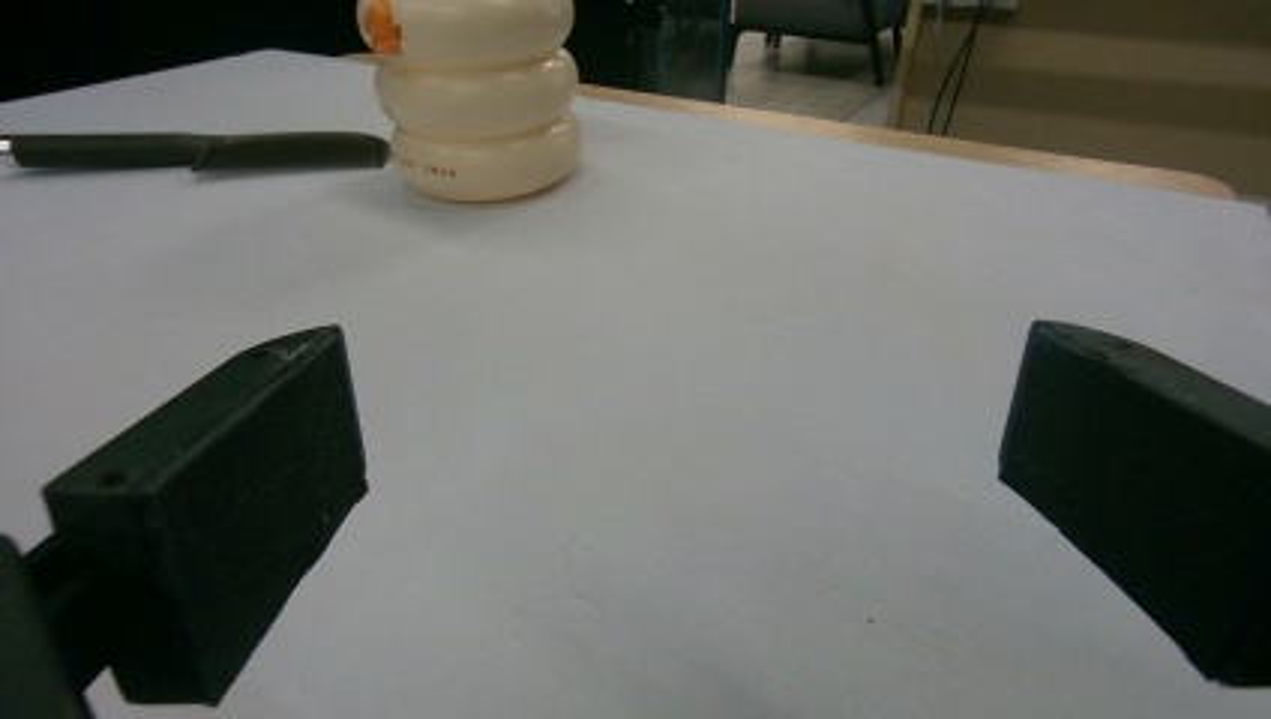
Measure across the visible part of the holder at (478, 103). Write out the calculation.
Physical size ≈ 9.1 cm
Edges: (382, 101), (571, 101)
Apparent size = 571 - 382 = 189 px
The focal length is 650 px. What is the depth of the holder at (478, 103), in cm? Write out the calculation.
Distance = focal length * physical size / apparent size = 650 * 9.1 / 189 = 31.3 cm
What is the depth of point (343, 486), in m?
0.09
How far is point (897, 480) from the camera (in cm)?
17.9
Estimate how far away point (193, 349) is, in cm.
24.0
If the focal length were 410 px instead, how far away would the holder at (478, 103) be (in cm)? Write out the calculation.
Distance = focal length * physical size / apparent size = 410 * 9.1 / 189 = 19.7 cm
